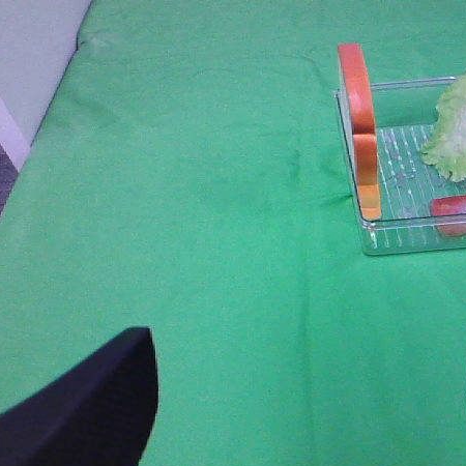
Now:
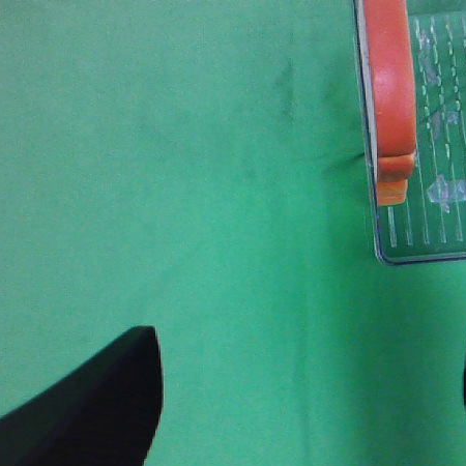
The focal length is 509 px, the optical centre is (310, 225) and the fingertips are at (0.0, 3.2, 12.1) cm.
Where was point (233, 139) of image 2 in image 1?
[256, 190]
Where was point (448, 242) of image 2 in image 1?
[416, 245]
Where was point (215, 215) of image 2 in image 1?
[242, 232]
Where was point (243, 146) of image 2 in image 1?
[263, 194]
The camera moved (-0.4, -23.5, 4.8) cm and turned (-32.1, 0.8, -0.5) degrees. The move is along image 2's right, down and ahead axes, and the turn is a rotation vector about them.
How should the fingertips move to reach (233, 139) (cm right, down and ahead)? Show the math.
Same point in image 1: (256, 190)
Lens distortion: small
Without the rotation = (256, 190) rotated by (32.1, -0.8, 0.5) degrees = (237, -146)
Shift in y = -146 - 139 = -285 px
Pixels from centre = -146 - 225 = -371 px
Depth = (focal length · move down - pixels from centre · move ahead) / shift = (509 · (-23.5) - (-371) · 4.8) / (-285) = (-11961.5 - (-1780.8)) / (-285) = -10180.7 / (-285) = 35.7 cm
Right of the camera = (x - centre x) · depth / focal length = (233 - 310) · 35.7 / 509 = -5.4 cm
Down from the camera = (y - centre y) · depth / focal length = (139 - 225) · 35.7 / 509 = -6.0 cm
From the fingertips = (right, down, depth) - fingertips = (-5.4, -6.0, 35.7) - (0.0, 3.2, 12.1) = (-5.4, -9.2, 23.6) cm
If I closed now, would that point be between the fingertips? no
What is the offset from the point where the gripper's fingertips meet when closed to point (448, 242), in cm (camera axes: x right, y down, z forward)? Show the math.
Same point in image 1: (416, 245)
Lens distortion: small
Without the rotation = (416, 245) rotated by (32.1, -0.8, 0.5) degrees = (425, -66)
Shift in y = -66 - 242 = -308 px
Pixels from centre = -66 - 225 = -291 px
Depth = (focal length · move down - pixels from centre · move ahead) / shift = (509 · (-23.5) - (-291) · 4.8) / (-308) = (-11961.5 - (-1396.8)) / (-308) = -10564.7 / (-308) = 34.3 cm
Right of the camera = (x - centre x) · depth / focal length = (448 - 310) · 34.3 / 509 = 9.3 cm
Down from the camera = (y - centre y) · depth / focal length = (242 - 225) · 34.3 / 509 = 1.1 cm
From the fingertips = (right, down, depth) - fingertips = (9.3, 1.1, 34.3) - (0.0, 3.2, 12.1) = (9.3, -2.1, 22.2) cm
If I closed now, would that point be between the fingertips? no
